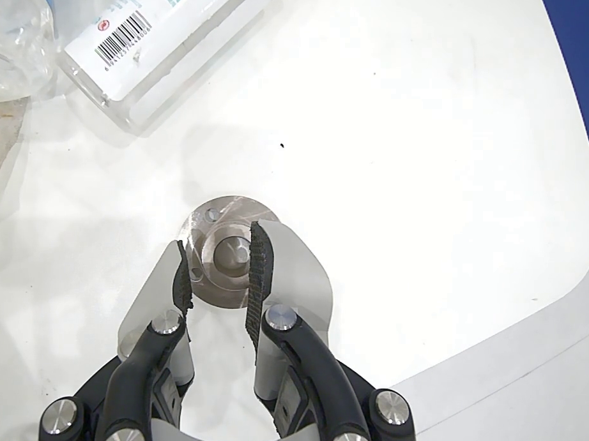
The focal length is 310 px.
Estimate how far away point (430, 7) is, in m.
0.154
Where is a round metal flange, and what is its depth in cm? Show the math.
Pixel: (215, 234)
Edges: (201, 299), (240, 196)
Span in pixels = √((240 − 201)² + (299 − 196)²) = 110 px
Physical span ≈ 5.4 cm
Distance from the camera = focal length × physical span ÷ span in pixels = 310 × 5.4 ÷ 110 = 15.2 cm
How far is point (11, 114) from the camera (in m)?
0.142
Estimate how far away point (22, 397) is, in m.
0.154
